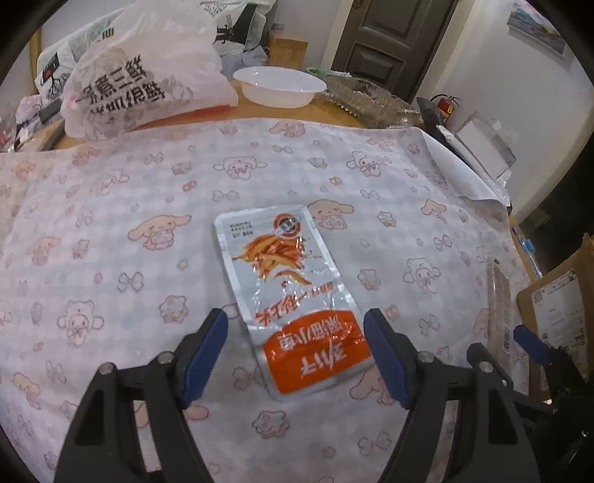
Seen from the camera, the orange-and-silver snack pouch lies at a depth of 133 mm.
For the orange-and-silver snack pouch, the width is 67 mm.
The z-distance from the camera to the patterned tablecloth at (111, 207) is 140 mm.
